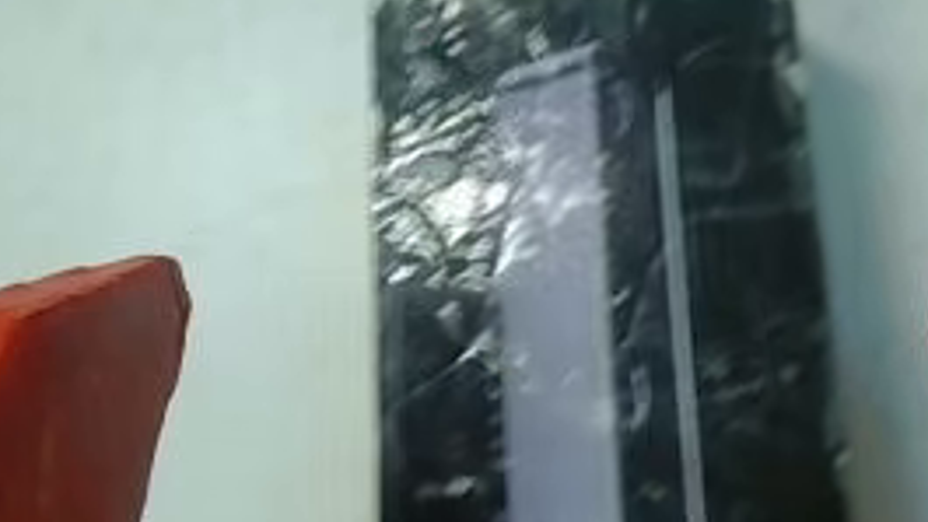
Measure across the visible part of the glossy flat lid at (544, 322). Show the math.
Physical span ≈ 5.4 cm
Edge pixels: (379, 340), (821, 294)
Apparent span = √((821 − 379)² + (340 − 294)²) = 444 px
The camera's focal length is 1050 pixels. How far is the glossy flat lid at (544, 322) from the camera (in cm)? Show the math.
Depth = focal length × physical span ÷ apparent span = 1050 × 5.4 ÷ 444 = 12.8 cm
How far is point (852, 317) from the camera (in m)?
0.141
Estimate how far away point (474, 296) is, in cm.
13.1
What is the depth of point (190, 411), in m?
0.164
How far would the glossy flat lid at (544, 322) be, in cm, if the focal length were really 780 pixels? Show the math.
Depth = focal length × physical span ÷ apparent span = 780 × 5.4 ÷ 444 = 9.5 cm
